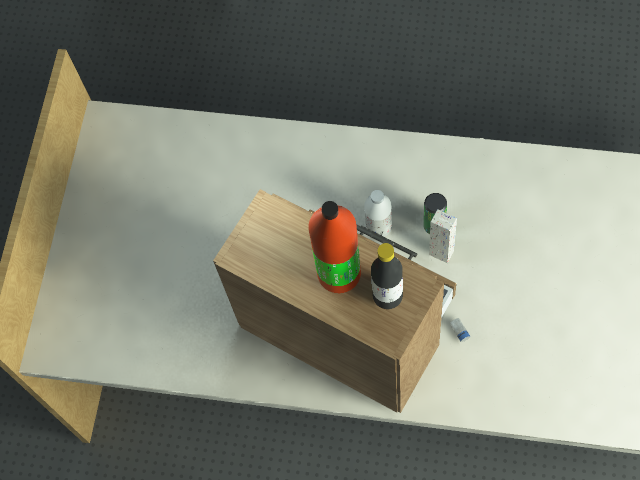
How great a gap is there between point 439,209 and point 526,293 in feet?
0.949

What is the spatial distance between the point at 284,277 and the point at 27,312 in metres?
0.741

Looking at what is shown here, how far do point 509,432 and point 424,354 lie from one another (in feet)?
0.890

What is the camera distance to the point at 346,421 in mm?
3346

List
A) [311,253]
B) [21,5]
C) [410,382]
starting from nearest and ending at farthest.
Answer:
1. [311,253]
2. [410,382]
3. [21,5]

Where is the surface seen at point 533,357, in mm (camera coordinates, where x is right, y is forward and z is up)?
(488, 2684, -268)

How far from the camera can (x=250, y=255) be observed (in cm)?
239.3

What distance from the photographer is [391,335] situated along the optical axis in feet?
7.565

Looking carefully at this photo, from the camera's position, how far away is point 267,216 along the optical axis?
242.5 centimetres

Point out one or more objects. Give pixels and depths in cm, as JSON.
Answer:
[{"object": "box", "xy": [442, 236], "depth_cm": 265.9}]

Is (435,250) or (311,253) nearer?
(311,253)

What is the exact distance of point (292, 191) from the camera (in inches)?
113.79

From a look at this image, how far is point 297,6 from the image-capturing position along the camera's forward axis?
3.910 metres

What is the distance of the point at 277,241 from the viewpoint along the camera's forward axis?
7.879 ft

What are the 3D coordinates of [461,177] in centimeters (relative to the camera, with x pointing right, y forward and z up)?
(34.6, 287.4, 15.3)

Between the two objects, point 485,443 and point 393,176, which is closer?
point 393,176

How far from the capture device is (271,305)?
2.435 meters

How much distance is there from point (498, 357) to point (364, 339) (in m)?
0.505
